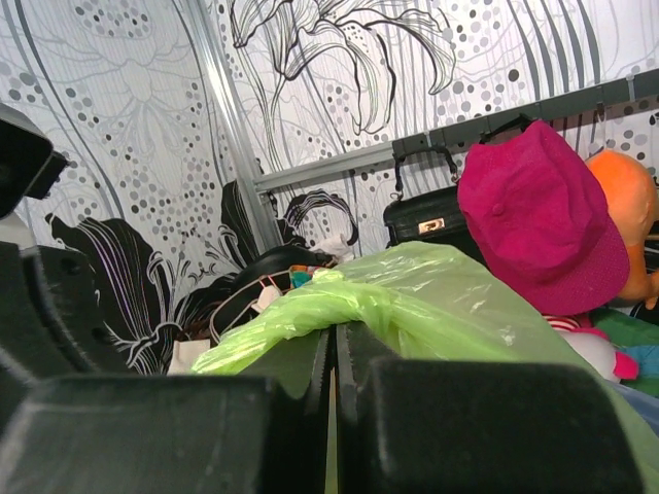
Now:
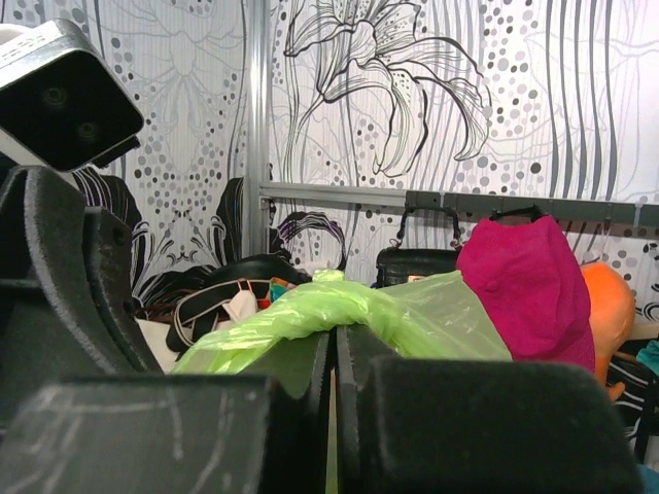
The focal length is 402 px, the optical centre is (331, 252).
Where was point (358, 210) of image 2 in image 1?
[353, 175]
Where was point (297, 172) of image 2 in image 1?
[284, 158]
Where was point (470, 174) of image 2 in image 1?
[449, 104]
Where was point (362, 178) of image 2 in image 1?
[347, 143]
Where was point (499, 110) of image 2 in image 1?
[459, 28]
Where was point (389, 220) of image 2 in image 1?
[386, 176]
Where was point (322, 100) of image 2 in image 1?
[285, 79]
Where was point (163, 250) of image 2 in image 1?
[183, 272]
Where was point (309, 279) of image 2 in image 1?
[327, 257]
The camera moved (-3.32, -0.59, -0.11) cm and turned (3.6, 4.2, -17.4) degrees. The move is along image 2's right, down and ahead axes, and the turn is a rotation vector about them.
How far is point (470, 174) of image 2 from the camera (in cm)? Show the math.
Same point in image 1: (449, 104)
Lens distortion: small
Corrected for the turn = (449, 104) rotated by (-3.6, -4.2, 17.4) degrees = (450, 170)
Disparity in x = 450 - 470 = -20 px
Pixels from centre = 450 - 331 = 119 px
Depth = (focal length * move right - pixels from centre * move ahead) / disparity = (402 * (-3.32) - 119 * (-0.11)) / (-20) = (-1334.64 - (-13.09)) / (-20) = -1321.55 / (-20) = 66.1 cm
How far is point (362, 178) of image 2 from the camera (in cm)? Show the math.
Same point in image 1: (347, 143)
Lens distortion: small
Corrected for the turn = (347, 143) rotated by (-3.6, -4.2, 17.4) degrees = (345, 175)
Disparity in x = 345 - 362 = -17 px
Pixels from centre = 345 - 331 = 14 px
Depth = (focal length * move right - pixels from centre * move ahead) / disparity = (402 * (-3.32) - 14 * (-0.11)) / (-17) = (-1334.64 - (-1.54)) / (-17) = -1333.1 / (-17) = 78.4 cm
